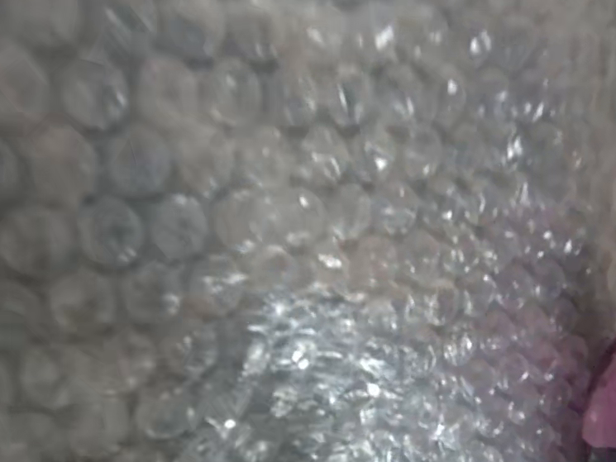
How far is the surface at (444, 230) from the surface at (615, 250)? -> Approx. 54 millimetres.
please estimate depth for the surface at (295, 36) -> Approx. 101 millimetres.
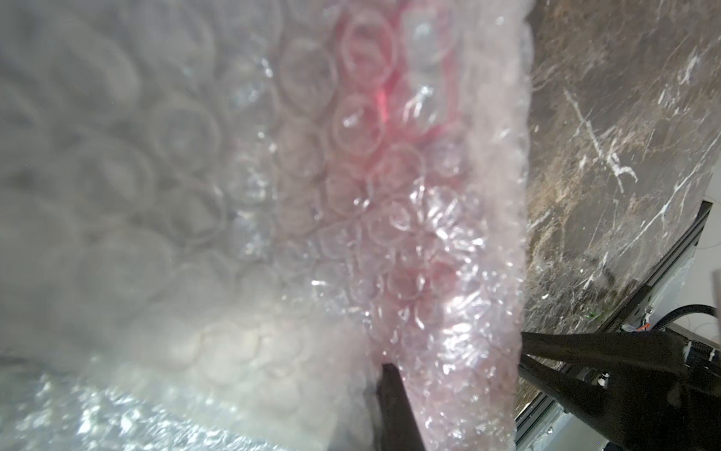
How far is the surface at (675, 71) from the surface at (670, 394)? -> Approx. 245 millimetres.
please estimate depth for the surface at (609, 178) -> Approx. 223 millimetres.
